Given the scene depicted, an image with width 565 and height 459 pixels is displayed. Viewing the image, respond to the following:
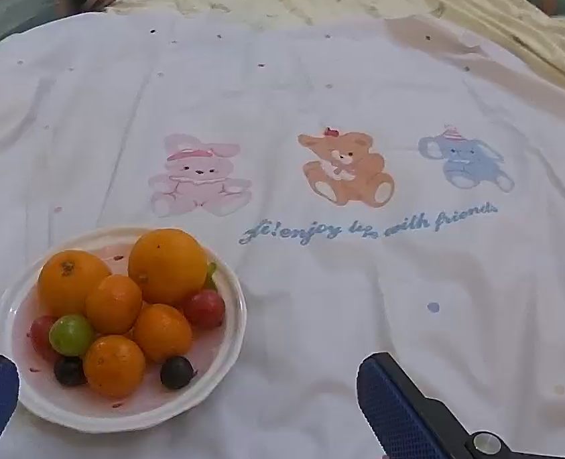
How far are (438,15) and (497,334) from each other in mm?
984

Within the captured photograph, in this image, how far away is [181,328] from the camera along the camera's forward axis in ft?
0.902

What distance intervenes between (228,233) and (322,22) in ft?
2.353

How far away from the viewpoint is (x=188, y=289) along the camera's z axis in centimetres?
30.0

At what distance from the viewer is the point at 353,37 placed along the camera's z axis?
790 mm

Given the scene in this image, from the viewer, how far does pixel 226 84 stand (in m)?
0.602

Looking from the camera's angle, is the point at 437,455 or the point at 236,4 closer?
the point at 437,455

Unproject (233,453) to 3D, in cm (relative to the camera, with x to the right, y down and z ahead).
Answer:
(-2.5, 14.0, 23.1)

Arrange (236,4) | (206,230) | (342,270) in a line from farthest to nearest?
(236,4)
(206,230)
(342,270)

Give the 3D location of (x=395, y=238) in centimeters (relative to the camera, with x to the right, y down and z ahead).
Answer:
(10.6, 0.8, 37.7)

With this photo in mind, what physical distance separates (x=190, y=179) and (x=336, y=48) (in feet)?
1.526

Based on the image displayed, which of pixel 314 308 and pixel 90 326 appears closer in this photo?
pixel 90 326

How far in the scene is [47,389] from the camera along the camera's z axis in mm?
242

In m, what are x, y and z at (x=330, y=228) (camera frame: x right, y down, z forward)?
(0.045, -0.001, 0.385)

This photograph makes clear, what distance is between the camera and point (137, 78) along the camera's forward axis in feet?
1.974

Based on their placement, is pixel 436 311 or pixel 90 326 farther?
pixel 436 311

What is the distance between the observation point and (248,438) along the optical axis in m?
0.240

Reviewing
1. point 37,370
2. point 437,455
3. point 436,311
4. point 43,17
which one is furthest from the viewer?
point 43,17

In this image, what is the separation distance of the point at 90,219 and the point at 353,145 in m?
0.313

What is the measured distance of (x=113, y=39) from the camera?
699mm

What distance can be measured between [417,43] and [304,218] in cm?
59.1

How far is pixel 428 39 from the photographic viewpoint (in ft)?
2.494

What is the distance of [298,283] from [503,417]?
7.72 inches
